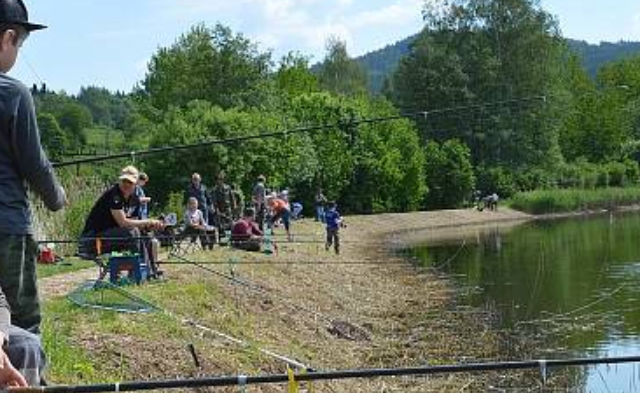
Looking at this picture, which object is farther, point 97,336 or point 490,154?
point 490,154

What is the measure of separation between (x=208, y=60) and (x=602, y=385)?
44134 millimetres

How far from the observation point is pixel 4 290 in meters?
4.10

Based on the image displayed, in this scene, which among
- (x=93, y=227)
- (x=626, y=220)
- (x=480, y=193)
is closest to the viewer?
(x=93, y=227)

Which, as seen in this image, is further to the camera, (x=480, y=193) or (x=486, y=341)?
(x=480, y=193)

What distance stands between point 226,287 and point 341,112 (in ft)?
122

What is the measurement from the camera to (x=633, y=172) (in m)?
64.6

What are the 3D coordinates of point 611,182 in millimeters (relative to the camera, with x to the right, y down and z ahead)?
(15435, -750, 63791)

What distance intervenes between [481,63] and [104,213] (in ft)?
178

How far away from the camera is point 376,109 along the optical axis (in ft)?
215

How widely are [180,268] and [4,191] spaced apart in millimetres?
12444

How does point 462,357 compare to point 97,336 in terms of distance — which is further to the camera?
point 462,357

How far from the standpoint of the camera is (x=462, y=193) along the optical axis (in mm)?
58993

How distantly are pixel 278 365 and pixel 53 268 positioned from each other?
22.8 ft

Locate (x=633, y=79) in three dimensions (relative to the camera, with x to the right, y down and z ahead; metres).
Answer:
(20.76, -7.77, 79.56)

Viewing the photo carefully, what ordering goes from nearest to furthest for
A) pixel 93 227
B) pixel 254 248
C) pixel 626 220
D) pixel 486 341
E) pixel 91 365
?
pixel 91 365 < pixel 93 227 < pixel 486 341 < pixel 254 248 < pixel 626 220

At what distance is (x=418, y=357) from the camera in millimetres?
13990

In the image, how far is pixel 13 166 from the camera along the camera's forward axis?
420 centimetres

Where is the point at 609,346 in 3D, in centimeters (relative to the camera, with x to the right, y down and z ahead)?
(338, 176, 1408)

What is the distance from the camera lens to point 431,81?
214 feet

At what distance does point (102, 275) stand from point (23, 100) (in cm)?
894

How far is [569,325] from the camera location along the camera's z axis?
1613 cm

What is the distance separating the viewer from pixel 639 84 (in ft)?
251
